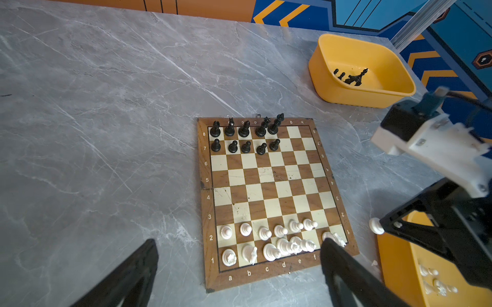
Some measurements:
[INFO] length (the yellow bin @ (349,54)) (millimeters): 259
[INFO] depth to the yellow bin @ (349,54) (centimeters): 47.1
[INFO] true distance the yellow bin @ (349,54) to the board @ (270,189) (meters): 0.437
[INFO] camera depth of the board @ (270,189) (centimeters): 28.2
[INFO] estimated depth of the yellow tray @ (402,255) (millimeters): 250
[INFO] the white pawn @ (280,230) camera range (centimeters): 25.0
